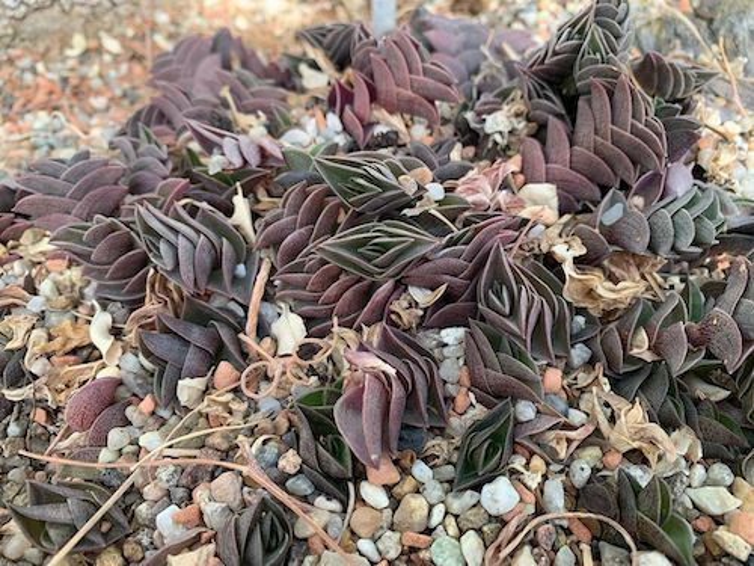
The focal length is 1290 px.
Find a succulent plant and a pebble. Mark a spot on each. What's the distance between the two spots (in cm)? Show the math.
Succulent plant: pixel (388, 396), depth ≈ 33.5 cm
Pebble: pixel (714, 500), depth ≈ 33.9 cm
Gap in the image plane ≈ 9.0 cm
Depth gap = 33.9 - 33.5 = 0.4 cm
Straight-line distance = sqrt(gap in the image plane^2 + depth gap^2) = sqrt(9.0^2 + 0.4^2) = 9.0 cm
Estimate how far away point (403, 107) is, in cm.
41.6
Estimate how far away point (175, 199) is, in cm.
38.5
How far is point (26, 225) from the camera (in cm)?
40.5
